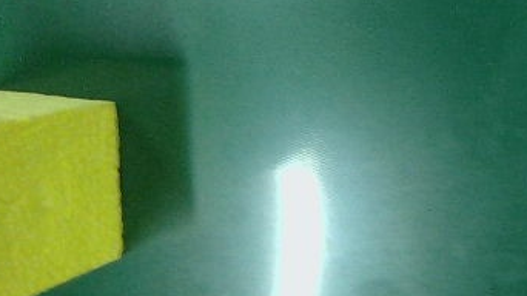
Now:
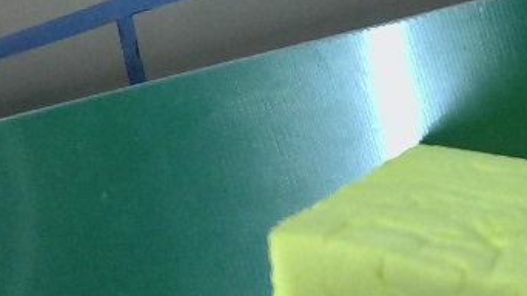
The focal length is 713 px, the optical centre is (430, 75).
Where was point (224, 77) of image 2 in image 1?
out of view
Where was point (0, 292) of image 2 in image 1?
out of view
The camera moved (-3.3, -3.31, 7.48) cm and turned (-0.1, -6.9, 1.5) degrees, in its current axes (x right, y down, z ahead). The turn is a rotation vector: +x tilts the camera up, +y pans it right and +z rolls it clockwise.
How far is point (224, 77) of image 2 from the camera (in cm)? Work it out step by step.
Same point in image 1: out of view, so can't triangulate
Depth ≈ 19.5 cm
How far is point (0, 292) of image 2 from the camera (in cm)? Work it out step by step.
Same point in image 1: out of view, so can't triangulate
Depth ≈ 24.9 cm
